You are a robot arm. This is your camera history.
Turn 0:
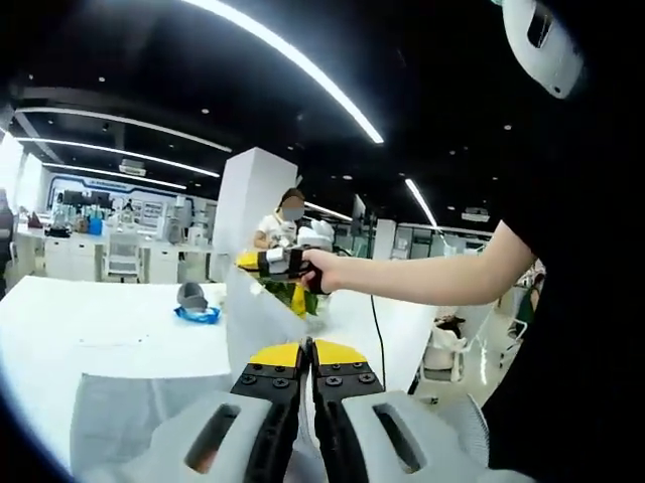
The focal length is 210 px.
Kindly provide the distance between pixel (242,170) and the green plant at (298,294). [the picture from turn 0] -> about 11.2 feet
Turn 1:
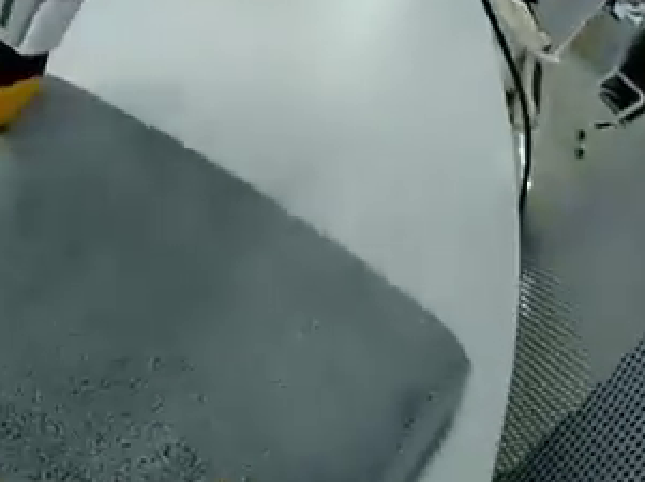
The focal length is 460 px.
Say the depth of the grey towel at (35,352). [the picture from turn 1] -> about 0.4 feet
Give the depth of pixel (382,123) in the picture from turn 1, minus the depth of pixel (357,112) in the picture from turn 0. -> -5.4 feet
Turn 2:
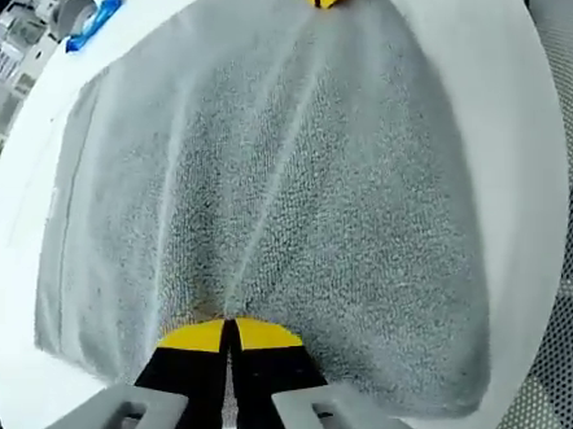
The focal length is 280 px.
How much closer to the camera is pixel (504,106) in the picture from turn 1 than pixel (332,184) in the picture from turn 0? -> 14.8 feet
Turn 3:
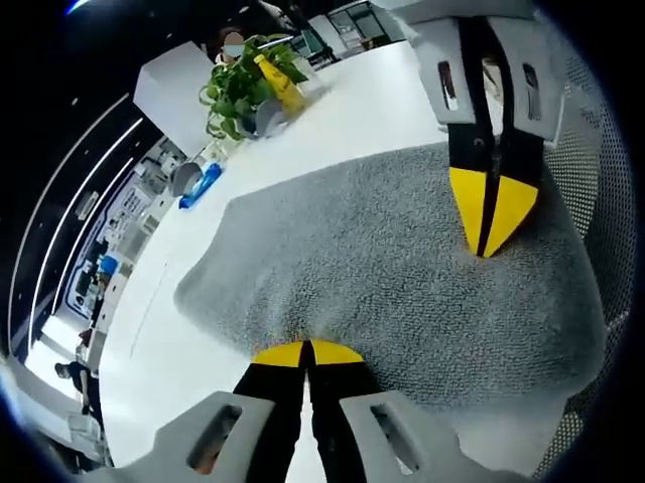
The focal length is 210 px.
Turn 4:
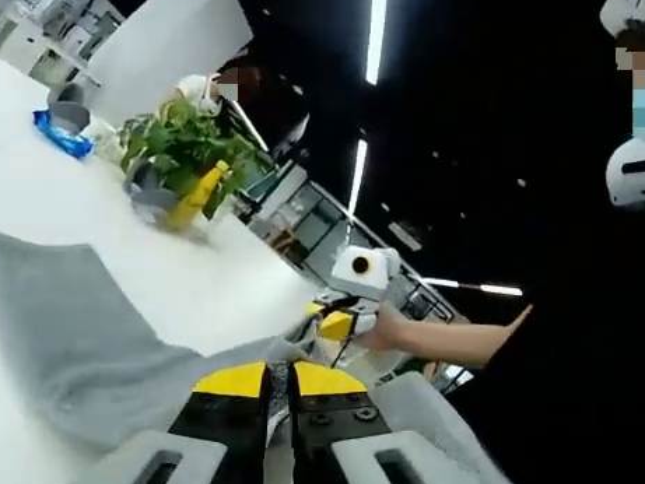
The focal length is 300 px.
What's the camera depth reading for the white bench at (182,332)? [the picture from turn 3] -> about 0.7 feet
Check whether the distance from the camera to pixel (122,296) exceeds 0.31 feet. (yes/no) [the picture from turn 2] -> yes
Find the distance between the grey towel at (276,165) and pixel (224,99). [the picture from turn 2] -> about 0.2 feet
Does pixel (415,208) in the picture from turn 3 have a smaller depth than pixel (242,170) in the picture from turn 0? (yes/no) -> yes
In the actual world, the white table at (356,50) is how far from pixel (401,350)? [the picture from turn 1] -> about 0.9 feet
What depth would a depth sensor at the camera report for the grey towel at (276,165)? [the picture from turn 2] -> about 0.4 feet
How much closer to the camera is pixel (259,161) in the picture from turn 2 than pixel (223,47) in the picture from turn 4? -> 9.5 feet
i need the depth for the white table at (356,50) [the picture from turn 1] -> about 1.1 feet
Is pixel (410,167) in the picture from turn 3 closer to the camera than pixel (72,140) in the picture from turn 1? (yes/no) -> yes
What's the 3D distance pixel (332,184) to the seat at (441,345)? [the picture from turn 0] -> about 14.7 feet
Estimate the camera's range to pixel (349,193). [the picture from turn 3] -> about 0.5 feet
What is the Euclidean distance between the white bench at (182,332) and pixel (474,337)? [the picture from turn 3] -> about 0.9 feet
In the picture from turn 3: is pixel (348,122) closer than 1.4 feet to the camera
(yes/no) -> yes
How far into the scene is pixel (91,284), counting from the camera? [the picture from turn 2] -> about 0.5 feet
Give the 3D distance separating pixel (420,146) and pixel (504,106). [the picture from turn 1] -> about 0.5 feet
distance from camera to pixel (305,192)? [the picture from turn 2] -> about 0.4 feet
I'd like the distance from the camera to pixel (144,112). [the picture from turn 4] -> about 9.0 feet
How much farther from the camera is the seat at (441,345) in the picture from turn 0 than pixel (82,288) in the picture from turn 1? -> 2.2 feet
